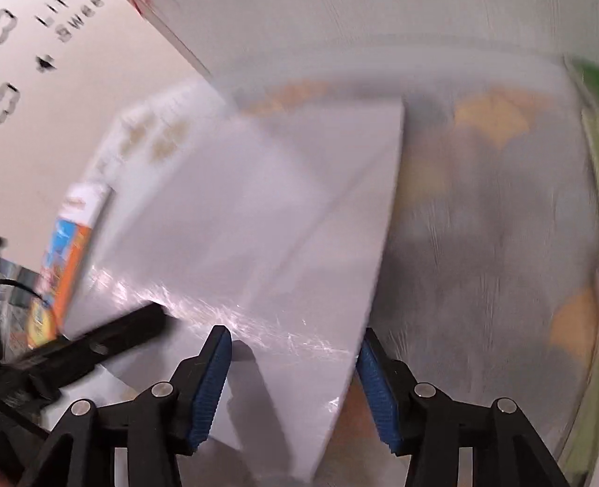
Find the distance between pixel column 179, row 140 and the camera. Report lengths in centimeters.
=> Pixel column 179, row 140 sits 29.1 cm from the camera.
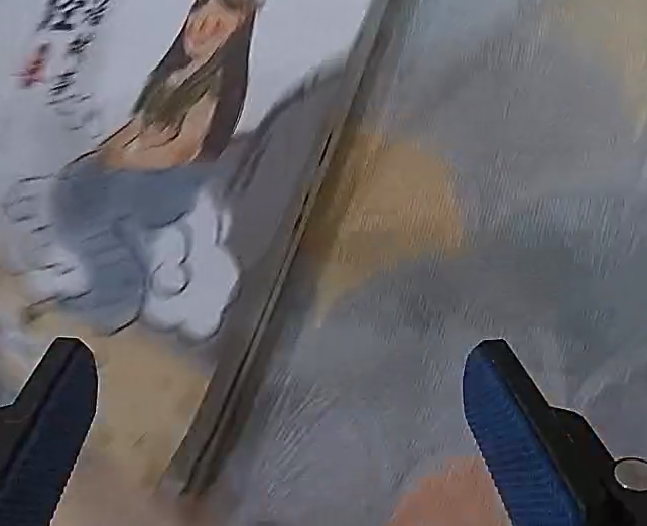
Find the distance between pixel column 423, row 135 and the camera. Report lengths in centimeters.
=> Pixel column 423, row 135 sits 14.9 cm from the camera.
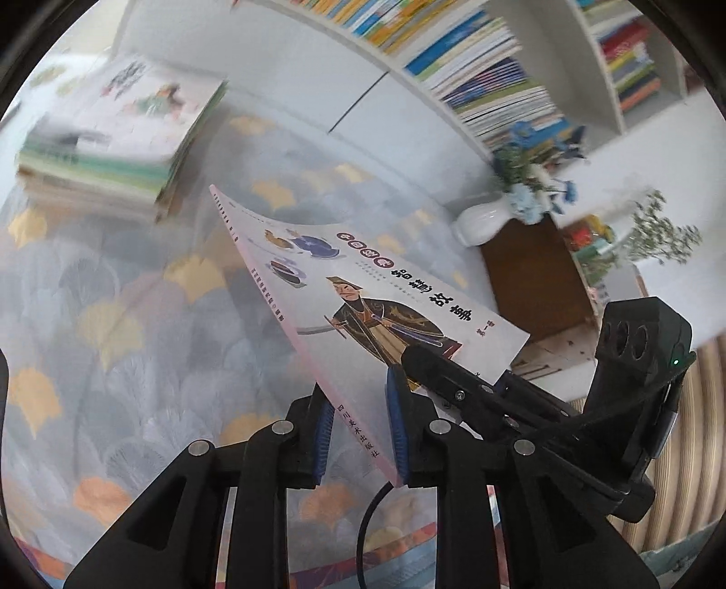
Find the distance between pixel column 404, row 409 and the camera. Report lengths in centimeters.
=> Pixel column 404, row 409 sits 9.3 cm from the camera.
